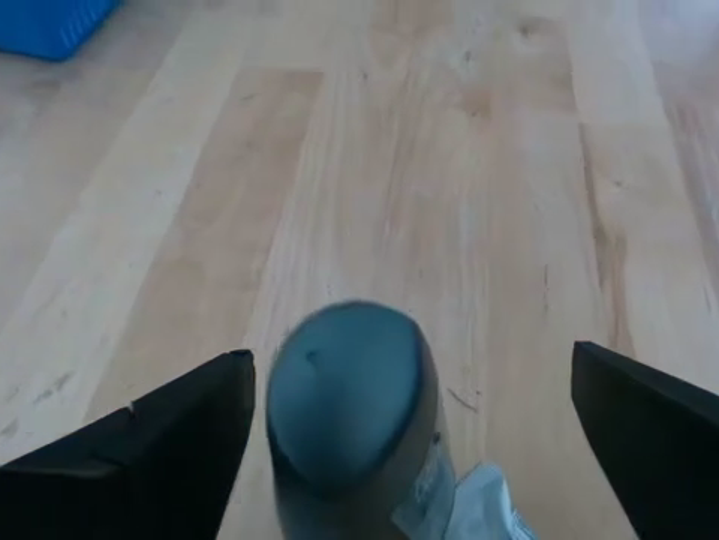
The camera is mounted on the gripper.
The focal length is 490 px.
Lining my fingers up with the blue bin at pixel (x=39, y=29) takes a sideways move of 178 mm to the left.
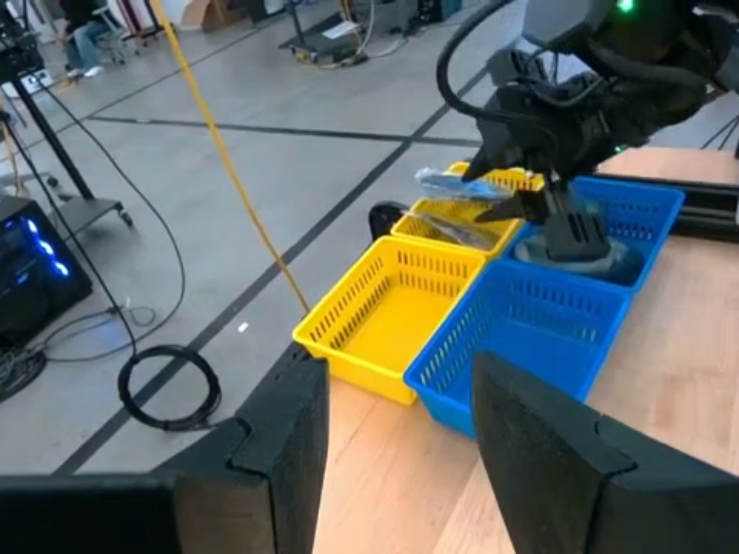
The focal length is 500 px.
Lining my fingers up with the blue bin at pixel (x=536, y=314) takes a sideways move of 149 mm to the right.
